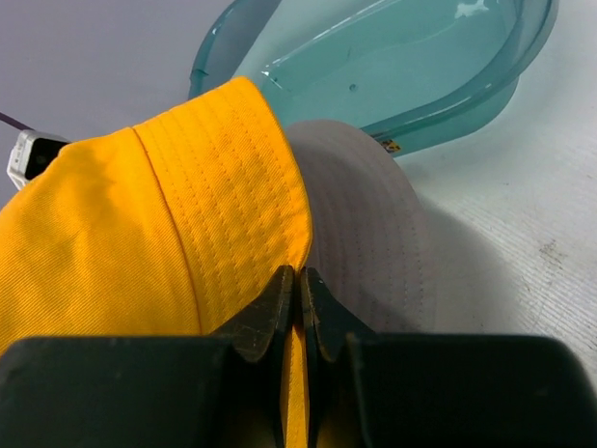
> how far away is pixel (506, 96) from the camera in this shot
Roughly 284 mm
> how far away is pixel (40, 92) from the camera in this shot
Roughly 490 mm
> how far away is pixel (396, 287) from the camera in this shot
Roughly 183 mm
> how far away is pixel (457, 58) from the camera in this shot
Roughly 339 mm
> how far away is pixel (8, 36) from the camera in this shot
Roughly 443 mm
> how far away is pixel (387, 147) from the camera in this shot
Roughly 312 mm
